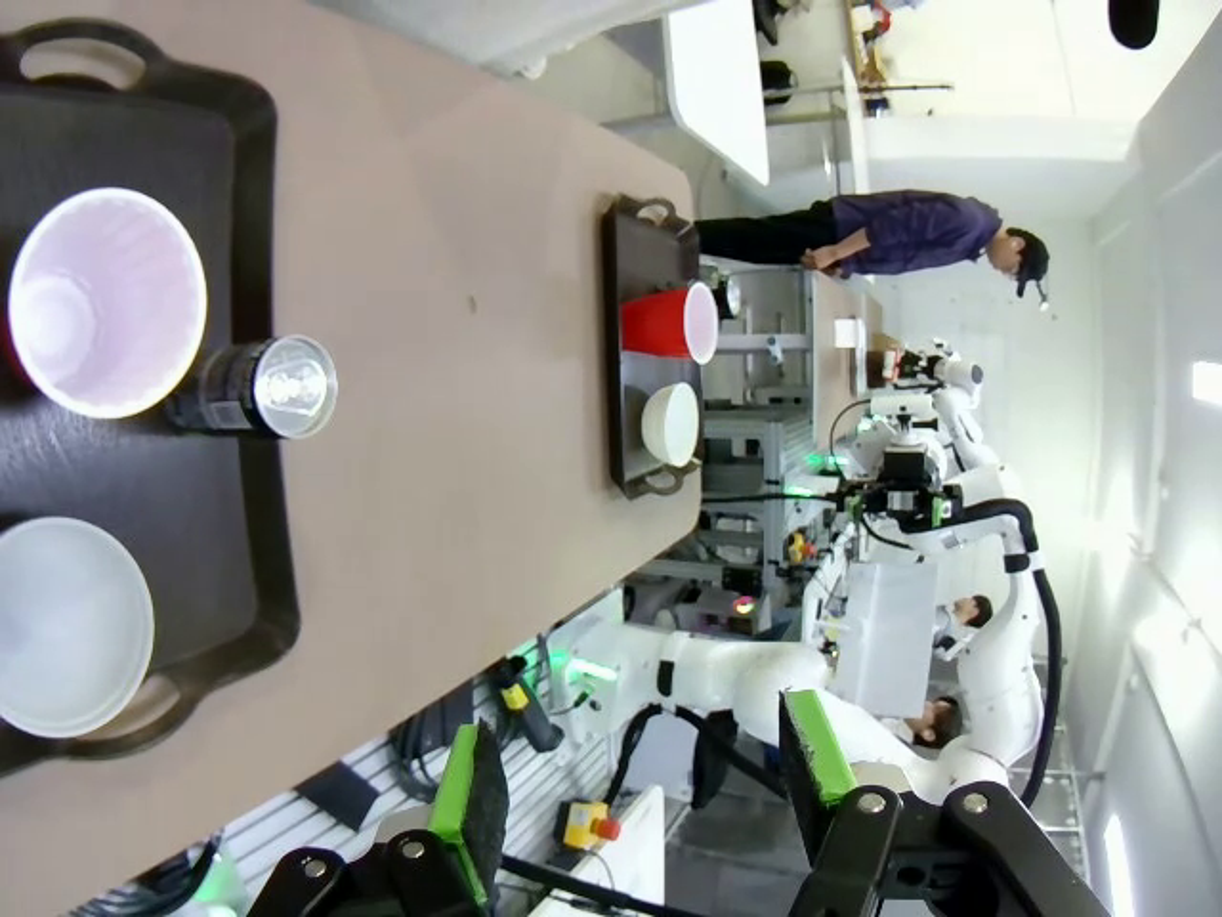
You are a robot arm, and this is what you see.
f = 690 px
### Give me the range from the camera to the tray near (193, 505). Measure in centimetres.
41.6 cm

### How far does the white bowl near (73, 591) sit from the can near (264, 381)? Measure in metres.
0.173 m

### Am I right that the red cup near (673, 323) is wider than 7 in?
no

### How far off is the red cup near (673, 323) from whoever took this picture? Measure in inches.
37.0 in

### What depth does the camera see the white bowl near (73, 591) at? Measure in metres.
0.319 m

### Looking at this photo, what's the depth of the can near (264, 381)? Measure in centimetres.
35.9 cm

